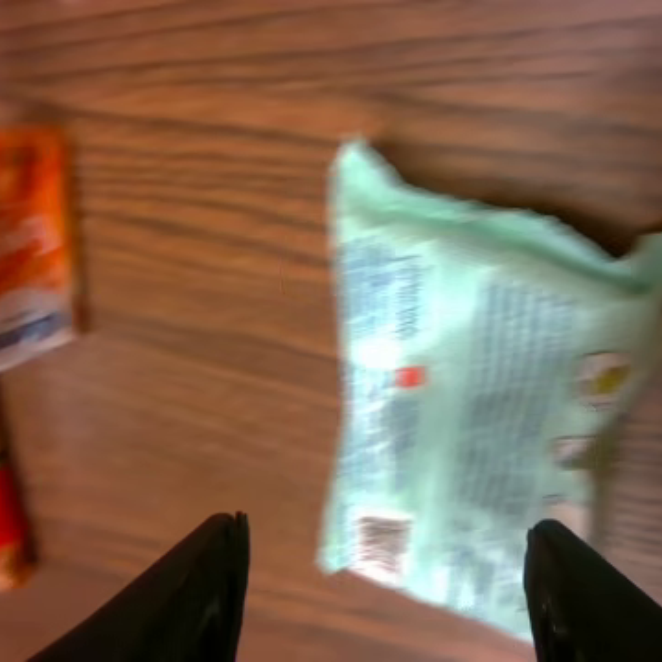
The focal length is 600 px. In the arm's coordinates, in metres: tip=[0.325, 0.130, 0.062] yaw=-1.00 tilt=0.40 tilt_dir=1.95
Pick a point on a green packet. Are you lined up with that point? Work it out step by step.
Green packet: at (499, 320)
Going straight down, the gripper lands at: (479, 402)
Offset right in the picture ≈ 0.004 m
Offset up in the picture ≈ 0.021 m
Picture right, in the arm's axes = (cos(yaw), sin(yaw)) = (cos(-1.00), sin(-1.00)) = (0.540, -0.841)
Picture up, in the arm's axes = (-sin(yaw), cos(yaw)) = (0.841, 0.540)
Move = offset right · picture right + offset up · picture up = 0.004 · (0.540, -0.841) + 0.021 · (0.841, 0.540) = (0.020, 0.008) m
New position = tip + move = (0.325, 0.130) + (0.020, 0.008) = (0.345, 0.138) m
Length of the move = √(0.020² + 0.008²) = 0.022 m
Lined up (within 0.02 m)? 0.022 ≥ 0.02, so no
